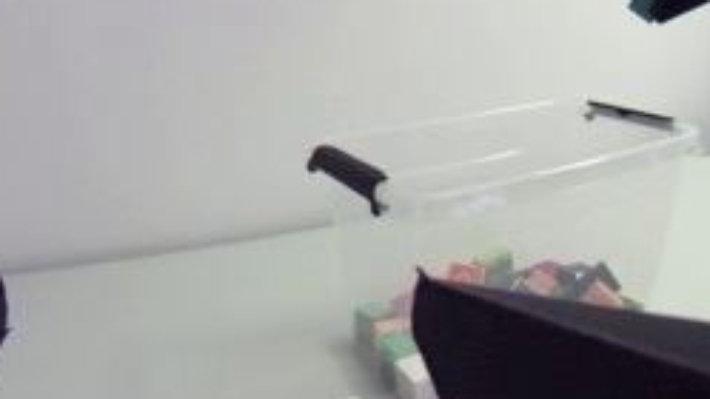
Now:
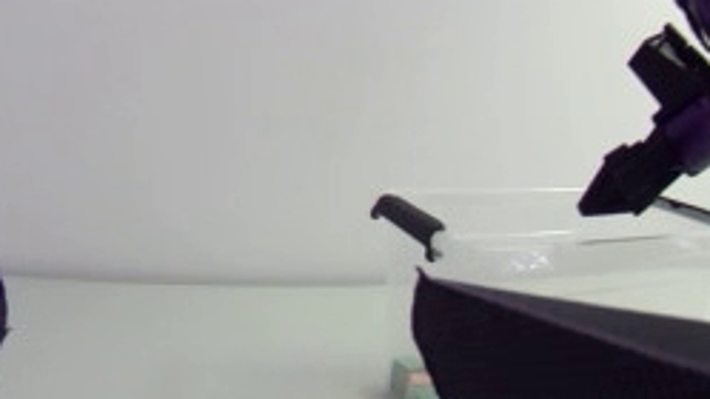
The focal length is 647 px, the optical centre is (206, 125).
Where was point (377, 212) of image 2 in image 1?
[314, 165]
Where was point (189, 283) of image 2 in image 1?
[139, 255]
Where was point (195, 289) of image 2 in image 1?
[145, 261]
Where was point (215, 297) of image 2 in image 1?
[166, 267]
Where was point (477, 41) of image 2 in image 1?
out of view
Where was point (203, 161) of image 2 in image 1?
[131, 129]
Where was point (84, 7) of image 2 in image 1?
out of view
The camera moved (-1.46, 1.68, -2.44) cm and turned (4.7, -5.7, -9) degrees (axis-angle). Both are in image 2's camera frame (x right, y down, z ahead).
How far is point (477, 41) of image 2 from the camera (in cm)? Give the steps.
In image 1: out of view, so can't triangulate
Depth by eye ≈ 79.7 cm
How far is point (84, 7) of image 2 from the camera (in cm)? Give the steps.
In image 1: out of view, so can't triangulate
Depth by eye ≈ 77.8 cm
